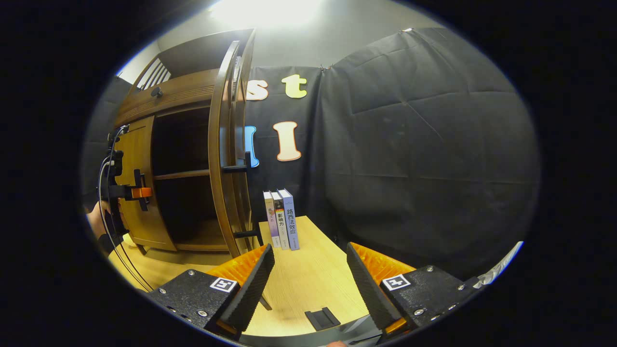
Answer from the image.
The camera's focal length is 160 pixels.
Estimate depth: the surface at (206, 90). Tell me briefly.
The surface at (206, 90) is at a depth of 0.33 meters.
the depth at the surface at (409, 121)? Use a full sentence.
Judging by eye, the surface at (409, 121) is 0.53 meters from the camera.
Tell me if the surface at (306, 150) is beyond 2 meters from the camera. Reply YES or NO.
NO
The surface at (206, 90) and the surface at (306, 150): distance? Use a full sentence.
The surface at (206, 90) and the surface at (306, 150) sit about 0.98 meters from each other.
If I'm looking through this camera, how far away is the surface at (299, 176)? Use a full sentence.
The surface at (299, 176) appears at a camera distance of 1.26 meters.
